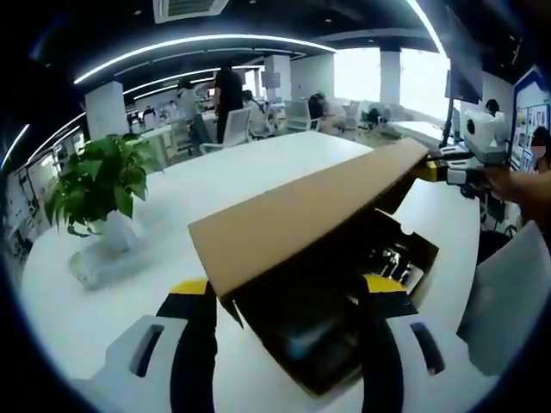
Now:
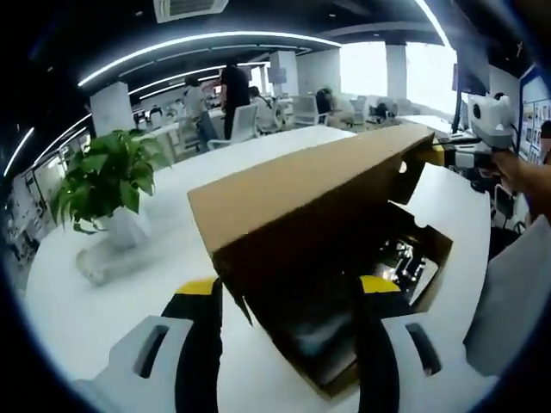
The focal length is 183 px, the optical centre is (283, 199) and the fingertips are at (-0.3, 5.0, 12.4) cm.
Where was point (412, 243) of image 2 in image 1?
[399, 250]
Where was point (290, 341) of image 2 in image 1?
[280, 344]
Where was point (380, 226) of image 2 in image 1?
[367, 234]
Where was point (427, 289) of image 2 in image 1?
[413, 294]
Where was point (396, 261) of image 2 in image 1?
[381, 268]
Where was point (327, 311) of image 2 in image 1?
[319, 314]
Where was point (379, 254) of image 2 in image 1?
[364, 261]
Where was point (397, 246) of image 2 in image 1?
[383, 253]
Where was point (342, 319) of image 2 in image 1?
[332, 322]
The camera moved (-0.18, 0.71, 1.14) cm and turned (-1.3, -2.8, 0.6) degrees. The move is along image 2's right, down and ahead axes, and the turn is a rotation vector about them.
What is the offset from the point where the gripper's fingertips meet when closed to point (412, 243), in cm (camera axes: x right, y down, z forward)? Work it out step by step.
Same point in image 1: (399, 250)
Lens distortion: too large to triangulate
Estimated depth ≈ 24.5 cm
Right of the camera ≈ 21.9 cm
Down from the camera ≈ 7.5 cm
From the fingertips = (right, down, depth) - fingertips = (21.9, 7.5, 24.5) - (-0.3, 5.0, 12.4) = (22.2, 2.5, 12.1) cm
Is that point where the fingertips would close? no
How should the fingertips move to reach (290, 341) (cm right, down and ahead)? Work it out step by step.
Same point in image 1: (280, 344)
Lens distortion: too large to triangulate
Estimated depth ≈ 16.1 cm
Right of the camera ≈ 0.8 cm
Down from the camera ≈ 16.1 cm
From the fingertips = (right, down, depth) - fingertips = (0.8, 16.1, 16.1) - (-0.3, 5.0, 12.4) = (1.1, 11.1, 3.7) cm
Is that point where the fingertips would close? no
